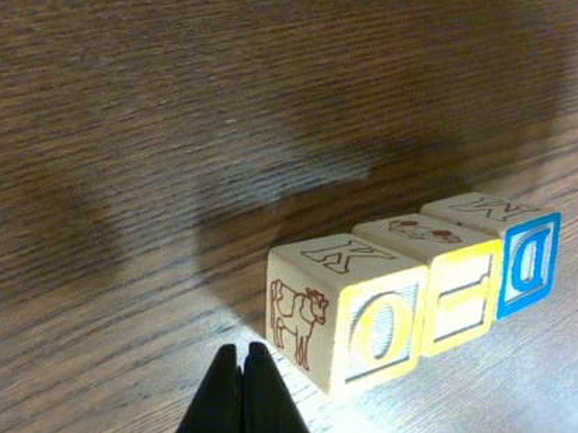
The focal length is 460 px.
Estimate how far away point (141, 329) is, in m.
0.115
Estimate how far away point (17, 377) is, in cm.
10.2
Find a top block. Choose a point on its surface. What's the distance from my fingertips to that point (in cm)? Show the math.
Where the fingertips would meet: pixel (242, 367), depth ≈ 9.5 cm
Top block: pixel (522, 223), depth ≈ 13.3 cm
Forward = object depth - fingertip depth = 13.3 - 9.5 = 3.8 cm
Right of the fingertips ≈ 8.2 cm
Down from the fingertips ≈ -2.8 cm
Total distance = √(forward² + right² + down²) = √(3.8² + 8.2² + (-2.8)²) = 9.5 cm
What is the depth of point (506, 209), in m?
0.144
